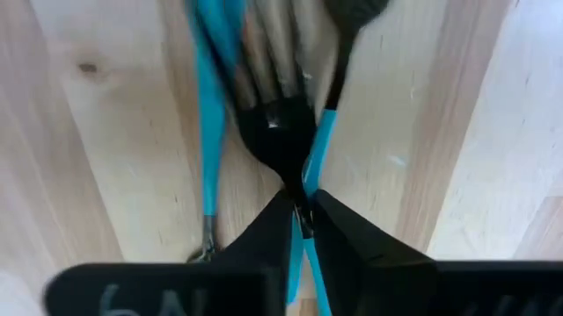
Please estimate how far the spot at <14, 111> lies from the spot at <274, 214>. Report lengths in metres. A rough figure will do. roughly 0.08 metres
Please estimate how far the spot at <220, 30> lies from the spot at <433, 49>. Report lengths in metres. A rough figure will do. roughly 0.06 metres
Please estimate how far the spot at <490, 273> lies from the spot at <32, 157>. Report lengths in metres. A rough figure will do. roughly 0.11 metres
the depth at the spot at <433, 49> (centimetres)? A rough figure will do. roughly 8 centimetres
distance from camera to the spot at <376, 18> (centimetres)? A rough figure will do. roughly 7 centimetres
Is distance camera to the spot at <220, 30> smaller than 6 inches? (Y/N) Y
